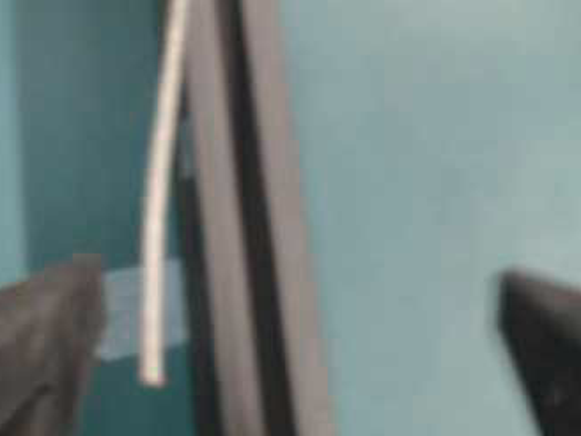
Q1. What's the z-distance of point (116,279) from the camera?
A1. That's 22.5 cm.

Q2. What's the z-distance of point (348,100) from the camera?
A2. That's 25.8 cm.

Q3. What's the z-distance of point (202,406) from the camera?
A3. That's 19.9 cm.

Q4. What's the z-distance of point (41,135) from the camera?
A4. That's 23.3 cm.

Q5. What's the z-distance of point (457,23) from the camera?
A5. That's 27.5 cm.

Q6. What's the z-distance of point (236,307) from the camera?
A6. That's 19.7 cm.

